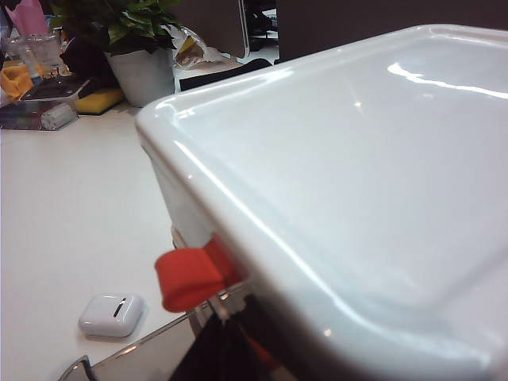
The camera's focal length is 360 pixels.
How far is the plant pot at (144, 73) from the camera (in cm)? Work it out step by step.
True size: about 13.3 cm
Edge pixels: (118, 80), (173, 76)
Size in the image = sqrt((173 - 118)^2 + (80 - 76)^2) = 55 px
Depth = focal length * true size / size in the image = 360 * 13.3 / 55 = 87.1 cm
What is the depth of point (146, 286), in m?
0.40
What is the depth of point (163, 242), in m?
0.46
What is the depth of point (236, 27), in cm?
112.5
